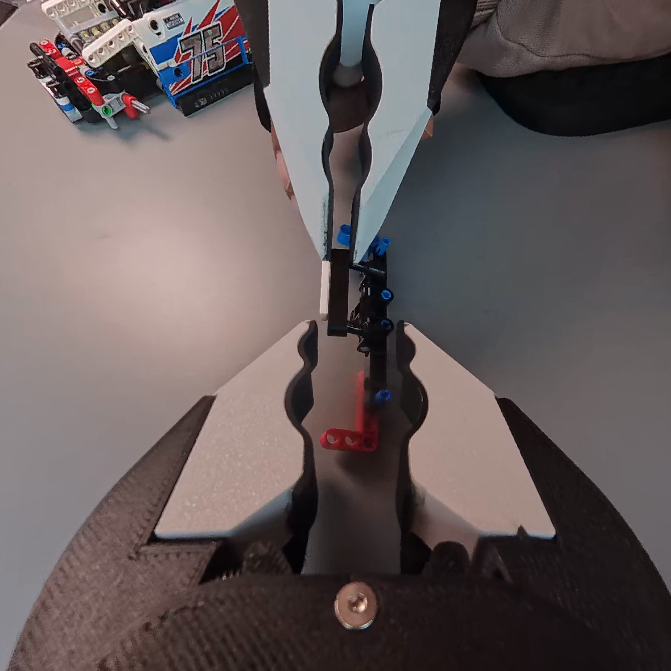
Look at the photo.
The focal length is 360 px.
Could you work out the distance between the thin black sub-assembly at (x=375, y=334) and the spot at pixel (x=454, y=191)? (Unit: cm)

About 13.2 cm, straight-line.

hey which is further back, the thin black sub-assembly at (x=375, y=334) or the spot at pixel (x=446, y=284)

It's the spot at pixel (x=446, y=284).

Straight-line distance, the spot at pixel (x=450, y=346) to the spot at pixel (x=213, y=79)? (Unit: cm)

I'd say 27.1 cm.

